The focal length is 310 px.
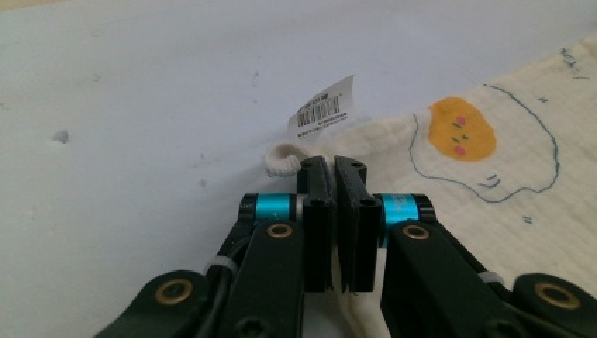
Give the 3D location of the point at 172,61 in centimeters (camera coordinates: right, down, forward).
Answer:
(-6.2, -5.3, 15.0)

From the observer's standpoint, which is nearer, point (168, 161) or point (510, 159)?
point (168, 161)

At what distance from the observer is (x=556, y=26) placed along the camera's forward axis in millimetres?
211

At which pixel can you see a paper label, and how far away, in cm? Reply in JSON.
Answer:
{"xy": [321, 107], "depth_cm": 11.5}

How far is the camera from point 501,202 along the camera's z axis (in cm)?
12.7

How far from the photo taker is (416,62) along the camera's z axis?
17.1 cm

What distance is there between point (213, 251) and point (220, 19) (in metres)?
0.133

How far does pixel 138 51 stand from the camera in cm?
15.1

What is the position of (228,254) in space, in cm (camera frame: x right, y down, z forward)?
(-1.6, 1.9, 6.9)

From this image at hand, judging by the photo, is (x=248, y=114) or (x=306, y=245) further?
(x=248, y=114)

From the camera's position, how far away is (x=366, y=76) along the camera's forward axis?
16.0 centimetres

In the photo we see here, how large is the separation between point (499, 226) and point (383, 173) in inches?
2.10

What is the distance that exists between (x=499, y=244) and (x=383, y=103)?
0.257 ft

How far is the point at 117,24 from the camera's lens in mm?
160

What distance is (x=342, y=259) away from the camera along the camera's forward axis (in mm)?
84

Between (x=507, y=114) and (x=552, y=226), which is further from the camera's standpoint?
(x=507, y=114)

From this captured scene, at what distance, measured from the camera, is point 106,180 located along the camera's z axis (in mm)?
112

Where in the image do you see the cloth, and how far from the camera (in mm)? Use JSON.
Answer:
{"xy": [492, 175], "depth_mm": 134}
